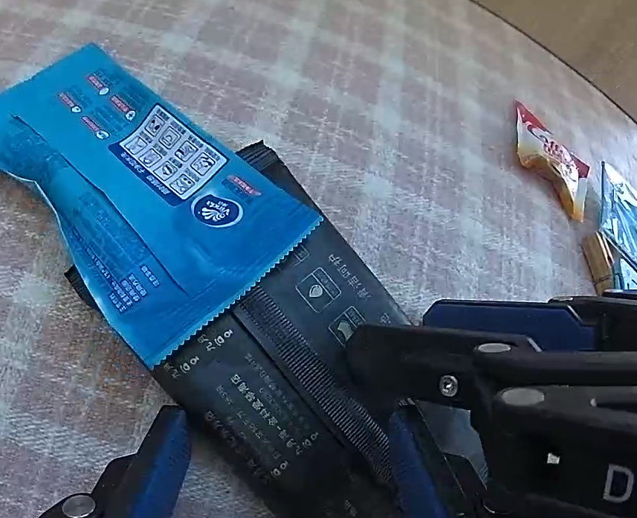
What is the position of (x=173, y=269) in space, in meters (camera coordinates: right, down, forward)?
(-0.039, 0.003, 0.120)

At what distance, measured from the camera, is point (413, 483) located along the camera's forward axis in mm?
89

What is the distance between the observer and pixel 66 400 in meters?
0.11

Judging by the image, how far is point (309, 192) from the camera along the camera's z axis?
0.17m

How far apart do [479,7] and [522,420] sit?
323 mm

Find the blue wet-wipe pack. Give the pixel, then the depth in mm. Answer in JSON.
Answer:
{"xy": [137, 193], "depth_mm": 127}

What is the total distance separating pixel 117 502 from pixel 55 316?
6.8 cm

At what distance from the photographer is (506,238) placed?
0.20 meters

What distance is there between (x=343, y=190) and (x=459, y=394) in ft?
0.34

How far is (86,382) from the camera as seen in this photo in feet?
0.38

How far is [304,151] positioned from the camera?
17.8cm

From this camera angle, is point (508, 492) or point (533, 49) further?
point (533, 49)

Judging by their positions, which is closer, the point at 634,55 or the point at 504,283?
the point at 504,283

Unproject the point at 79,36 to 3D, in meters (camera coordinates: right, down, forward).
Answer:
(-0.102, -0.100, 0.163)

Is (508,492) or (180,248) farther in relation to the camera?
(180,248)

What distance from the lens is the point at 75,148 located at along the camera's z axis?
0.423ft

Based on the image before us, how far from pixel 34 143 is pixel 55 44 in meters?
0.07

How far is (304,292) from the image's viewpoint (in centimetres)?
12.6
